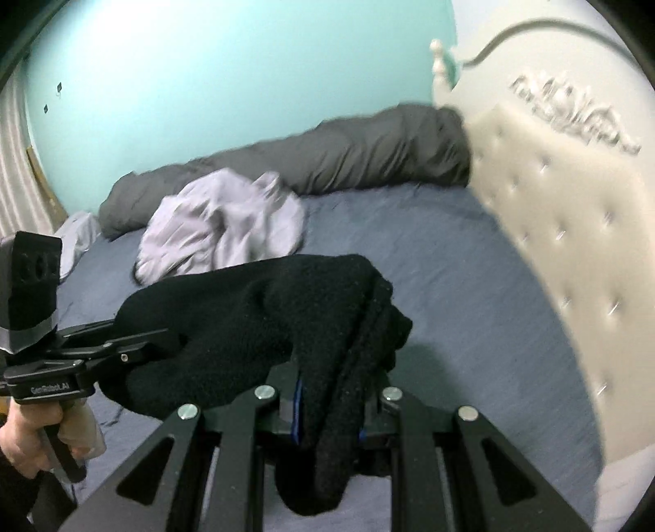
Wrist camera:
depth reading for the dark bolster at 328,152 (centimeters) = 76.5
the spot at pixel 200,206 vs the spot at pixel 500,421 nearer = spot at pixel 500,421
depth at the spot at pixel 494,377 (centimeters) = 31.3
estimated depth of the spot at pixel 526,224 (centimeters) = 42.4
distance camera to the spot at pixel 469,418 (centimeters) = 5.8
